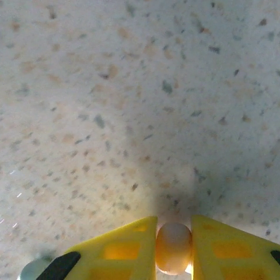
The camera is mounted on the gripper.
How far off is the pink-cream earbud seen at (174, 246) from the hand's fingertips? 0.009 meters
